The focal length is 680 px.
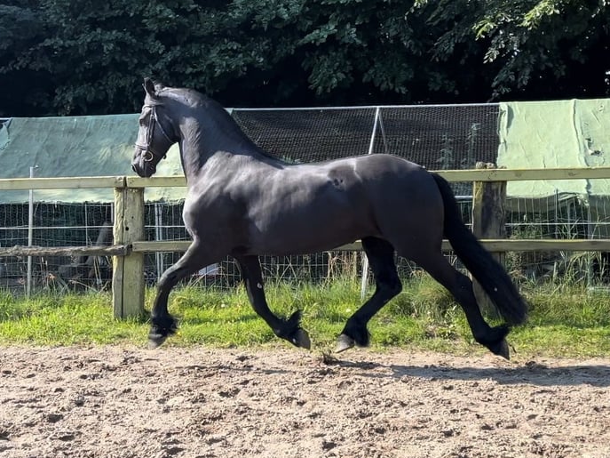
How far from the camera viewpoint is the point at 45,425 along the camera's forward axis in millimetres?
3664

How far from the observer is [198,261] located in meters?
5.19

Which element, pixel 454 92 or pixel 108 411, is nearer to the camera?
pixel 108 411

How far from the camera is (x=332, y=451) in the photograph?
10.5 ft

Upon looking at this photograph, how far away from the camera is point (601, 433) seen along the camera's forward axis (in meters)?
3.47

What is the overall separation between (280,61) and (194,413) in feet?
37.0

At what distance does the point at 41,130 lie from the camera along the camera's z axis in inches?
435

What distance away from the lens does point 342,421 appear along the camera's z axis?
365 cm

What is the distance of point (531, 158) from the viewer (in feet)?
30.9

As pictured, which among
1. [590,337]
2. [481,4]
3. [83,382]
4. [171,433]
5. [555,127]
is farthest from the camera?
[481,4]

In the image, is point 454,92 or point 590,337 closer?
point 590,337

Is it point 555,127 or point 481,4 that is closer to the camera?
point 555,127

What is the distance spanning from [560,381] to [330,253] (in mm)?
3507

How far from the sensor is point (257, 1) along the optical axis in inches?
527

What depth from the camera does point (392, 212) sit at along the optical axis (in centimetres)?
477

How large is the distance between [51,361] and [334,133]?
5955mm

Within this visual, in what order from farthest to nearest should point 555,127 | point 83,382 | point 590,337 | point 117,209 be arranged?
point 555,127 → point 117,209 → point 590,337 → point 83,382

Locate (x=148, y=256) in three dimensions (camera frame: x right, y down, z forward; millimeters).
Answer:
(-2111, 372, 9158)

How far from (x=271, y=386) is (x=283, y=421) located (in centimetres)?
74

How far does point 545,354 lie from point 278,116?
6.27 metres

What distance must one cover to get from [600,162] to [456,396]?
240 inches

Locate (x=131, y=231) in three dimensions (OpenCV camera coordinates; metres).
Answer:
(-1.69, 0.03, 6.61)

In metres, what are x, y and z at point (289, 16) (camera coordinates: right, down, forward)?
(-0.29, -4.13, 13.22)
